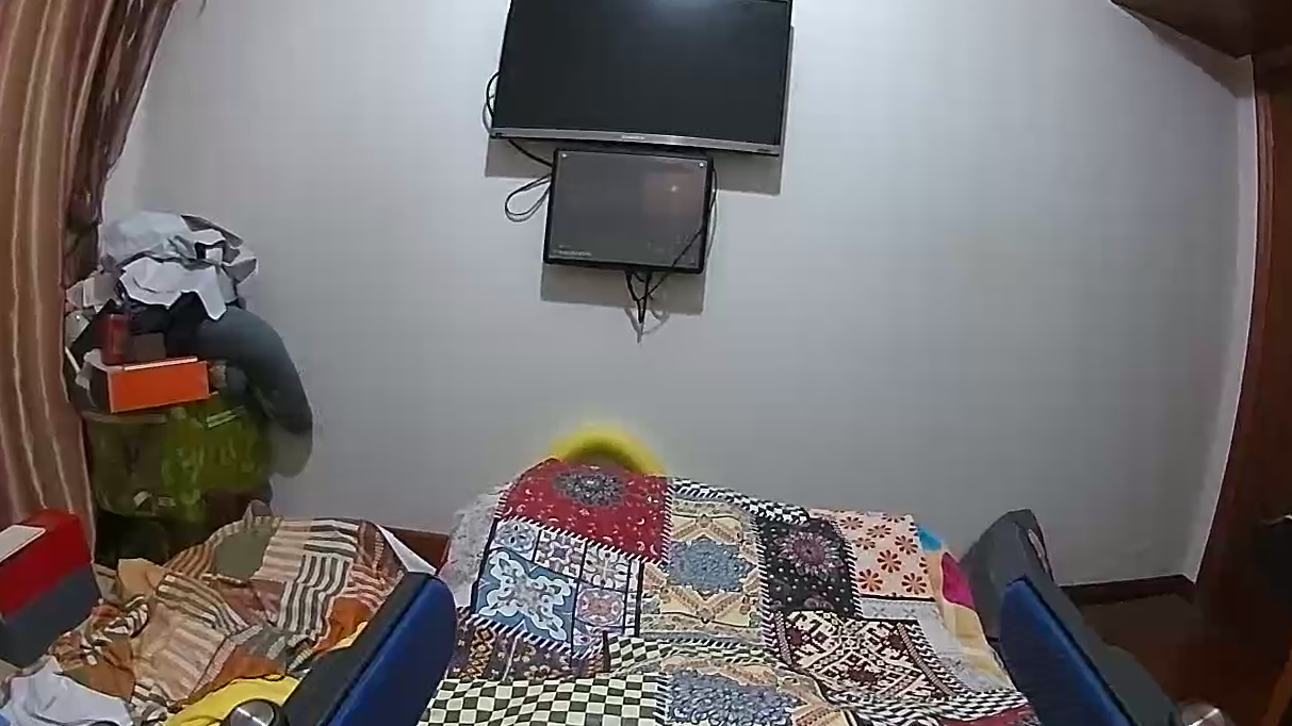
Prompt: What displacement of the dark TV @ 644,67, in camera-frame left/right, up/down and forward/back, would make it coincide with the small screen @ 628,211?
Response: Left 3.4 cm / down 36.8 cm / forward 5.8 cm.

Prompt: Is the width of the small screen greater than 50 cm? (Y/N)
Response: N.

